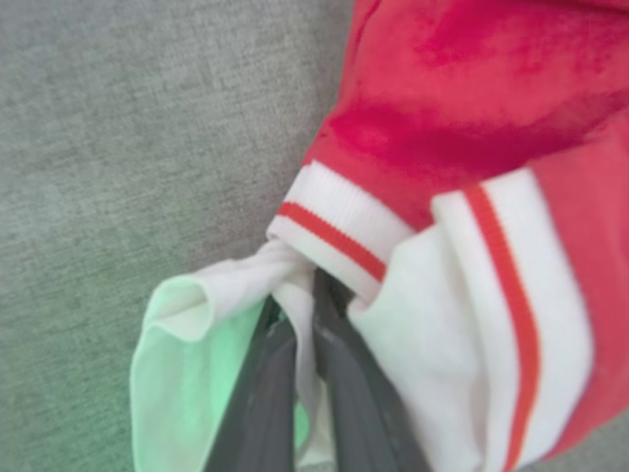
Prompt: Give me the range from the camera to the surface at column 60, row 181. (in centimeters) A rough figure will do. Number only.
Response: 10

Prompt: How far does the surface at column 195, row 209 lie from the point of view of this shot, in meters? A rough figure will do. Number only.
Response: 0.11

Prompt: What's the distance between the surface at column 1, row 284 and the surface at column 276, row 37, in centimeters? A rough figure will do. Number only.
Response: 10

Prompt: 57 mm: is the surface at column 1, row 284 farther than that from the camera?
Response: Yep

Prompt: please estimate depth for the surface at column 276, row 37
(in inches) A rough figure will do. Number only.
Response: 4

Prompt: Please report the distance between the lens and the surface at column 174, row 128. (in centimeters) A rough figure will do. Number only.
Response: 10

